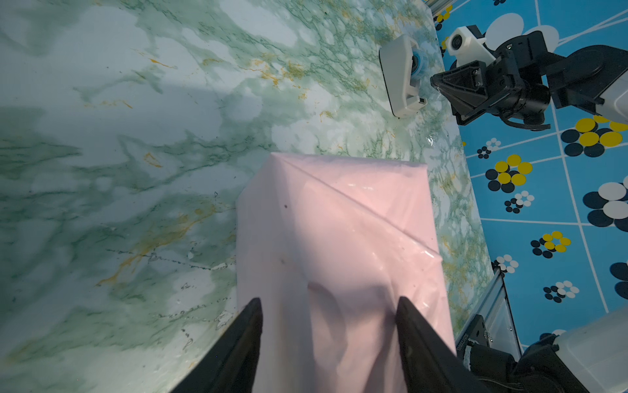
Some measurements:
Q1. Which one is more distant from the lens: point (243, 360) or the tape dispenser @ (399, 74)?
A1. tape dispenser @ (399, 74)

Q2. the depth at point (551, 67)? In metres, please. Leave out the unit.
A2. 0.325

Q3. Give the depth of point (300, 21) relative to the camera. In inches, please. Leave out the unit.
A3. 10.8

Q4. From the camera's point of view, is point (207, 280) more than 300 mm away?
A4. no

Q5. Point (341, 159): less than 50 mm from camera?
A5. no

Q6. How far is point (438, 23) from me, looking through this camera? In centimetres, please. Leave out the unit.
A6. 66.1

